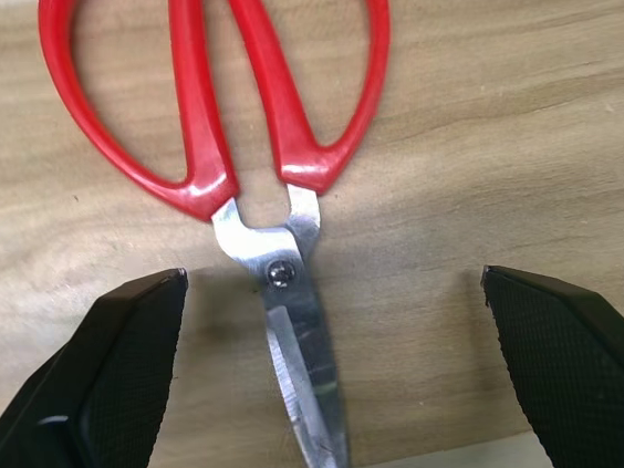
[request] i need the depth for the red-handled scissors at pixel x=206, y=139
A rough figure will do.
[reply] 0.11 m
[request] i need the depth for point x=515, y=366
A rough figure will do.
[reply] 0.09 m
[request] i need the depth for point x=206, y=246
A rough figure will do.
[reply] 0.11 m
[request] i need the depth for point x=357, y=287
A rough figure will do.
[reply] 0.11 m
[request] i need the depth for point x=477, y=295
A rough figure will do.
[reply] 0.12 m
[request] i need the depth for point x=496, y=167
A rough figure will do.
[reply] 0.12 m
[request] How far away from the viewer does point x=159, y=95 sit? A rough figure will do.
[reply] 0.11 m
